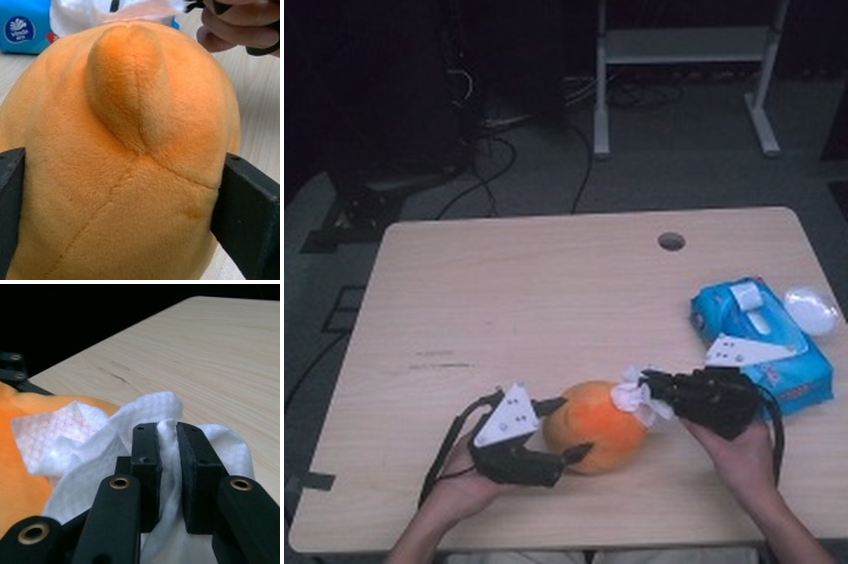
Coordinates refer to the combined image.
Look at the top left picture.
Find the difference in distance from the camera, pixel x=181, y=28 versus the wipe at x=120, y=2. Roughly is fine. 28cm
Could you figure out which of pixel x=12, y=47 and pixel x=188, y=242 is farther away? pixel x=12, y=47
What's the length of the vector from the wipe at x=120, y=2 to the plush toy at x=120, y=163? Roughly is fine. 9cm
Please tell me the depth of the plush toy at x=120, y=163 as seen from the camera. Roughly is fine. 8cm
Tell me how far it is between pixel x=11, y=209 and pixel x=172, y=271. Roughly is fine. 5cm
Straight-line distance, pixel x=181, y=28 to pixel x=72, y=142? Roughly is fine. 37cm
